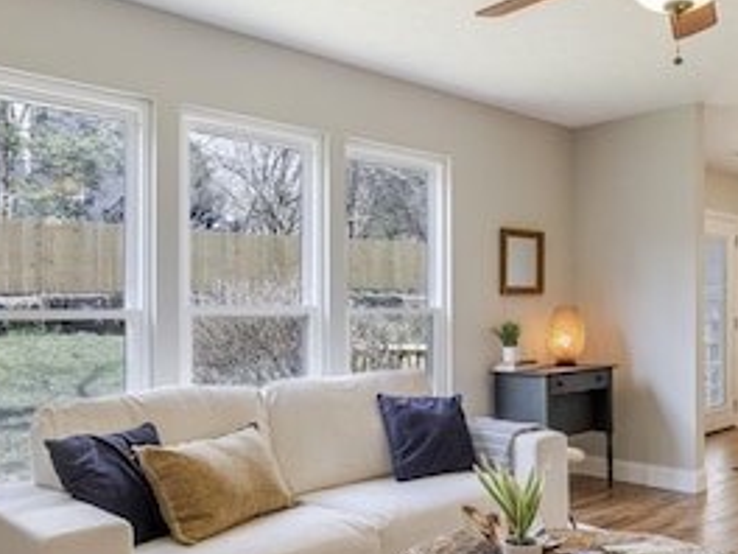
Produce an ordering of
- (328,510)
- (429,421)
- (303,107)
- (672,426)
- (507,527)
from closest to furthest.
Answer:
(507,527) < (328,510) < (429,421) < (303,107) < (672,426)

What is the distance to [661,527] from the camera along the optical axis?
4013 millimetres

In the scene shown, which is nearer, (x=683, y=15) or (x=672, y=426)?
(x=683, y=15)

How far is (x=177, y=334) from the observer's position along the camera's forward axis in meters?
3.62

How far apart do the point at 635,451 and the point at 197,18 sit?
3.83 meters

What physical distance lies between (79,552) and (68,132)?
76.8 inches

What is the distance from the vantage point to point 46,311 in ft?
10.9

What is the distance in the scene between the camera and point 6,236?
3247 millimetres

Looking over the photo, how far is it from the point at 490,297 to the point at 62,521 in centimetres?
330

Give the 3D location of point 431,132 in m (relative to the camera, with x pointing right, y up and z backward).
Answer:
(0.42, 0.87, -4.72)

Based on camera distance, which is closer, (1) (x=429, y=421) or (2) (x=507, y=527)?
(2) (x=507, y=527)

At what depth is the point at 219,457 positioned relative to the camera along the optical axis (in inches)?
110

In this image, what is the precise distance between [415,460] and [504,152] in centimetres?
255

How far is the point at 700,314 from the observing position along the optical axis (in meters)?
4.83

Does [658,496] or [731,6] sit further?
[658,496]

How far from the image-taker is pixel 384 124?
14.7 ft

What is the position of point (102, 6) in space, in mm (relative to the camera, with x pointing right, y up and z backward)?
(-1107, 1138, -3487)

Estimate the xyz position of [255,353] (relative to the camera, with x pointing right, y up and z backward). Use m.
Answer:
(-0.55, -0.40, -3.94)

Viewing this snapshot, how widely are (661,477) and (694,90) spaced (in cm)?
253

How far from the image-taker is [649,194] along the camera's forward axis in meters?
5.09

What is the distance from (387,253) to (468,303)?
0.70 meters

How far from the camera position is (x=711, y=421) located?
7.02 metres

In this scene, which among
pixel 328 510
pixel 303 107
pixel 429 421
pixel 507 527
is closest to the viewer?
pixel 507 527
